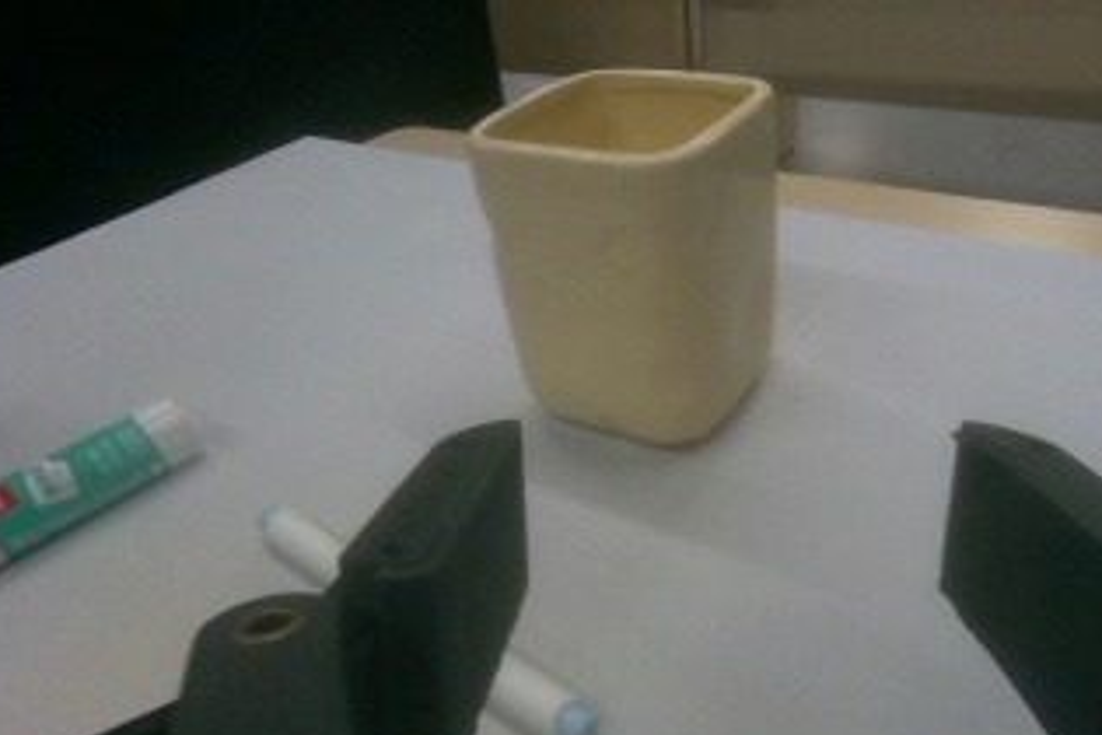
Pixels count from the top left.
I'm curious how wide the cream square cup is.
9.9 cm

